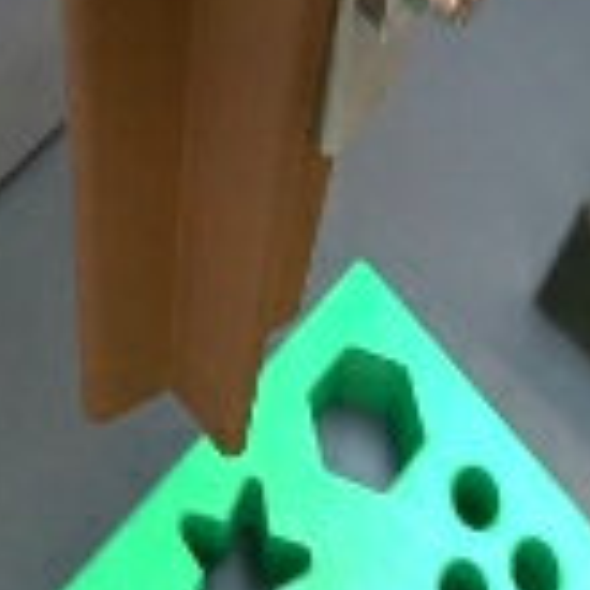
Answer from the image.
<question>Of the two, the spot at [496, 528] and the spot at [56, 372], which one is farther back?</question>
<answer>The spot at [56, 372] is further away.</answer>
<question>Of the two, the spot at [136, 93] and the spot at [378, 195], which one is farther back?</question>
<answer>The spot at [378, 195] is further away.</answer>
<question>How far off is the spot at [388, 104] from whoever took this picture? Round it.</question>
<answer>About 51 centimetres.</answer>
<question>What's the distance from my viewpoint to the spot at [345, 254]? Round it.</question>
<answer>47 centimetres from the camera.</answer>
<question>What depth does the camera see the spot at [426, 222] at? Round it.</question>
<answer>That's 48 centimetres.</answer>
